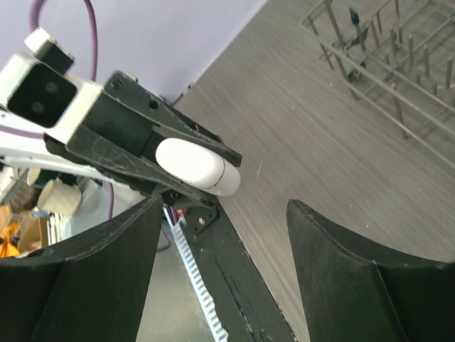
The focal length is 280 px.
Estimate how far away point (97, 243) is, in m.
0.08
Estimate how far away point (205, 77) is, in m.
0.67
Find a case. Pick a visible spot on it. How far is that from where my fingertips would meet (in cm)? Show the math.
Where the fingertips would meet: at (223, 204), depth ≈ 14.9 cm
Case: at (197, 166), depth ≈ 15.6 cm
Forward = object depth − fingertip depth = 15.6 − 14.9 = 0.7 cm
Right of the fingertips ≈ -1.4 cm
Down from the fingertips ≈ -2.0 cm
Distance = √(forward² + right² + down²) = √(0.7² + (-1.4)² + (-2.0)²) = 2.5 cm
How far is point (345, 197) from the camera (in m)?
0.40
